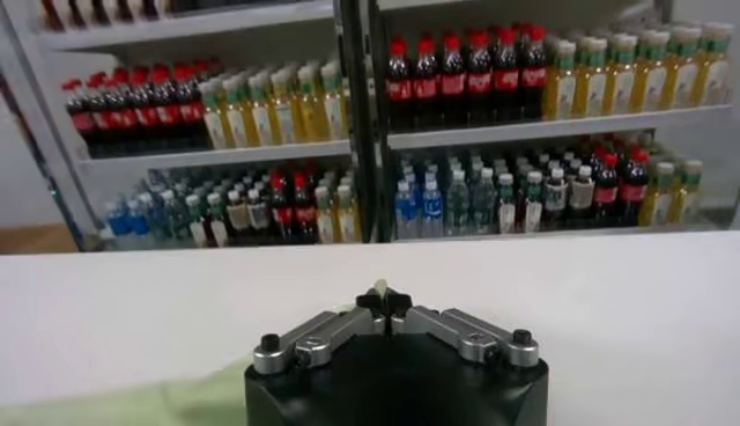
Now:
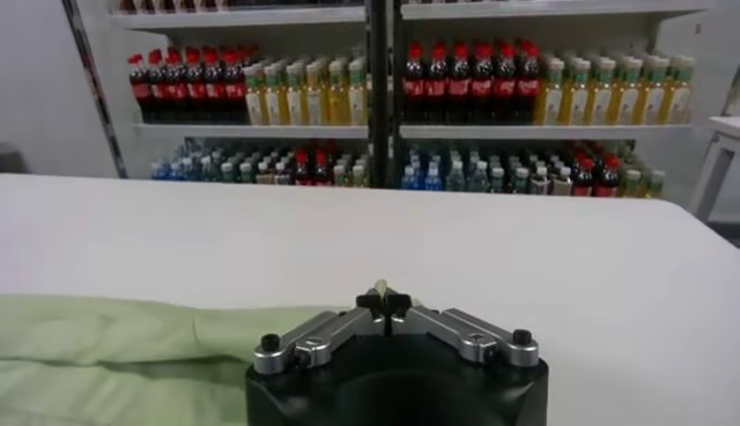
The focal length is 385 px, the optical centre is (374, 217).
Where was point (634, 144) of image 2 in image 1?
[654, 132]
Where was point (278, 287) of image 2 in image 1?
out of view
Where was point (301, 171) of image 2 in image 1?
[278, 198]
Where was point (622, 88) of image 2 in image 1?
[646, 68]
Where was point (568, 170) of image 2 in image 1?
[588, 170]
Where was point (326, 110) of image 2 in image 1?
[300, 125]
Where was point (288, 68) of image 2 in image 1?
[251, 80]
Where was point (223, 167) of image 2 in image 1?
[189, 200]
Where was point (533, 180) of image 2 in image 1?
[548, 184]
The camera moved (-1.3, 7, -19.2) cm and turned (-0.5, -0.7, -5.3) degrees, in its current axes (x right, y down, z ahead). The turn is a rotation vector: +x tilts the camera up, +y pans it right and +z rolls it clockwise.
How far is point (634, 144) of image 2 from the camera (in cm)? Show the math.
In image 1: (654, 132)
Lens distortion: small
With the camera's turn undone = (654, 132) rotated by (0.5, 0.7, 5.3) degrees = (669, 154)
Disparity in x = 669 - 634 = 35 px
Pixels from centre = 669 - 374 = 295 px
Depth = (focal length * move right - pixels from centre * move ahead) / disparity = (385 * (-1.3) - 295 * (-19.2)) / 35 = (-500.5 - (-5664)) / 35 = 5163.5 / 35 = 147.5 cm
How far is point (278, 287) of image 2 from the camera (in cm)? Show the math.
In image 1: out of view, so can't triangulate
Estimated depth ~ 39.5 cm
